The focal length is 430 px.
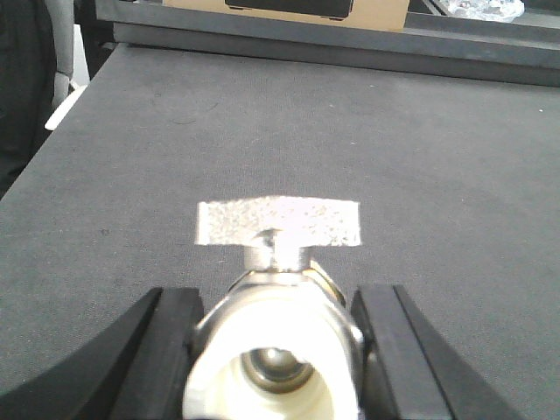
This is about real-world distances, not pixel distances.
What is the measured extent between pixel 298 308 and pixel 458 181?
1.883 feet

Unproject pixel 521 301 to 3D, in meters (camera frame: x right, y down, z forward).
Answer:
(0.260, 0.115, 0.450)

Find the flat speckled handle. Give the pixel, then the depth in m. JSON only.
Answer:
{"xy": [278, 223], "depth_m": 0.125}

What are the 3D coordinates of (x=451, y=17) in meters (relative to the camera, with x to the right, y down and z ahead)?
(0.426, -0.404, 1.015)

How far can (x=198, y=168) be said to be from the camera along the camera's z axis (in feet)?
1.894

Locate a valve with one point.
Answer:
(272,351)

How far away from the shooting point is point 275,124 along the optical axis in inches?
26.97

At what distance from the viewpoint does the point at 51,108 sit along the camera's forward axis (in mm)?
1080

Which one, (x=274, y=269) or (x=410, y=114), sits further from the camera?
(x=410, y=114)

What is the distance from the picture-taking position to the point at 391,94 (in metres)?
0.811

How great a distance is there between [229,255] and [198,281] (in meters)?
0.044

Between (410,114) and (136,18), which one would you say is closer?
(410,114)

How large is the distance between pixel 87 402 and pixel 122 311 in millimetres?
363

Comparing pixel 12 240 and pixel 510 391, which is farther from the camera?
pixel 12 240

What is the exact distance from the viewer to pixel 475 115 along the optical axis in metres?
0.776

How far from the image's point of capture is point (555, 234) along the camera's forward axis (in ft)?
1.770

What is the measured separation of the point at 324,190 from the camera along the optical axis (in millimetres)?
565

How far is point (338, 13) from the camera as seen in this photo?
2.704 feet

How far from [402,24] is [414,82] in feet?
0.369
